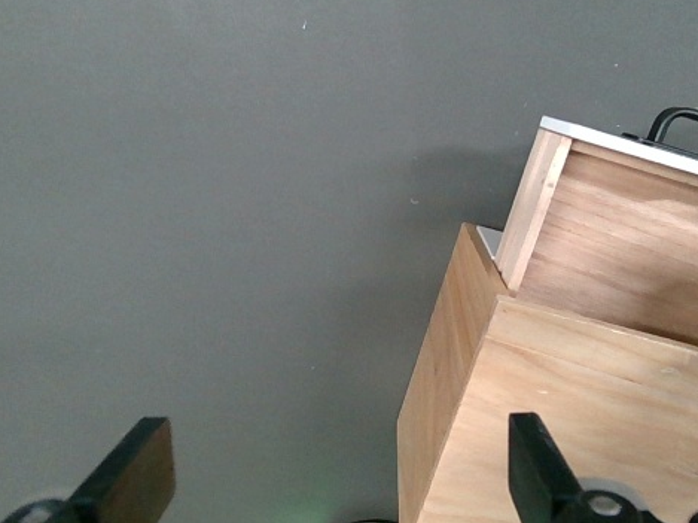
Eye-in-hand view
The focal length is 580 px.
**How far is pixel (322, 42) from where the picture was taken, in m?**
Maybe 0.552 metres.

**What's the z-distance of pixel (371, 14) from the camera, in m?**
Estimated at 0.540 metres.

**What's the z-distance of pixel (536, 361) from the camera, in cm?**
About 41.0 centimetres from the camera.

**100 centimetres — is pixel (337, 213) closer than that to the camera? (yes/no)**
yes

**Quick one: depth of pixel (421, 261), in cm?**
Its depth is about 61.8 centimetres.

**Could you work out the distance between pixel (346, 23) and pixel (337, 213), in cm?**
I'd say 19.0 centimetres.

